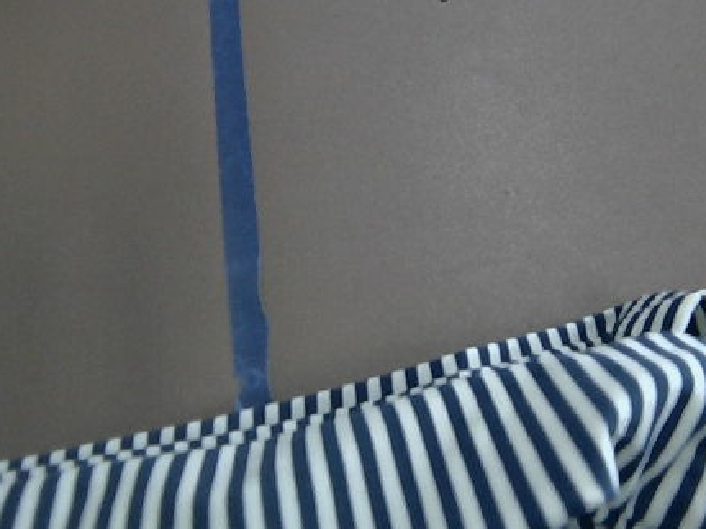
Camera-to-spot at pixel (x=95, y=406) range? No need to be exact. Tell me briefly.

The spot at pixel (x=95, y=406) sits 20 cm from the camera.

How much farther away does the spot at pixel (x=53, y=92) sit than the spot at pixel (x=303, y=298)? No need to be exact. Answer in a sentence.

From the viewpoint, the spot at pixel (x=53, y=92) is farther than the spot at pixel (x=303, y=298) by approximately 3 cm.

distance camera the spot at pixel (x=590, y=110)
No need to be exact. Answer in a sentence.

The z-distance from the camera to the spot at pixel (x=590, y=110) is 24 cm.

Estimate the camera's range to the spot at pixel (x=0, y=280). No need to be exact. Answer in a sentence.

From the viewpoint of this photo, the spot at pixel (x=0, y=280) is 21 cm away.

Tell me if the spot at pixel (x=203, y=138) is nearer to the camera than 40 cm. (yes/no)

yes

Report the point-to-point distance between the spot at pixel (x=303, y=298) and the spot at pixel (x=203, y=138). No need to be exact. Answer in a sentence.

The distance from the spot at pixel (x=303, y=298) to the spot at pixel (x=203, y=138) is 6 cm.

From the camera, how far is the spot at pixel (x=230, y=457)? No need to be exact. Answer in a sentence.

The picture puts the spot at pixel (x=230, y=457) at a depth of 17 cm.

